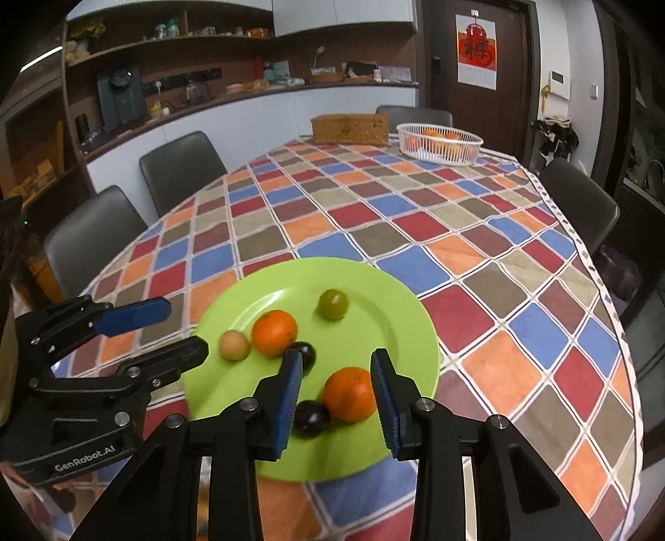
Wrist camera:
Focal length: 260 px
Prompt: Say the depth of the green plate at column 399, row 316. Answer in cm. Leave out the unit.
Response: 22.4

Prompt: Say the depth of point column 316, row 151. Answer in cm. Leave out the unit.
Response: 71.2

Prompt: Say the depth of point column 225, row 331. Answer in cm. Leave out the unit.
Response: 20.7

